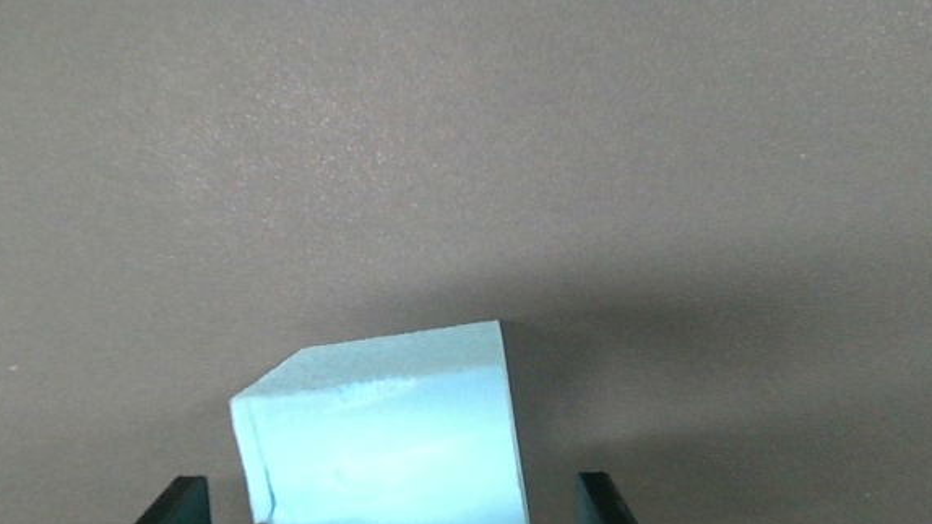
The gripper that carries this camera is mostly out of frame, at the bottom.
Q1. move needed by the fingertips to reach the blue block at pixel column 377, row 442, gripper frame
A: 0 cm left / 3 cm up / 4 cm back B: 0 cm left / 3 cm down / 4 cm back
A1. A

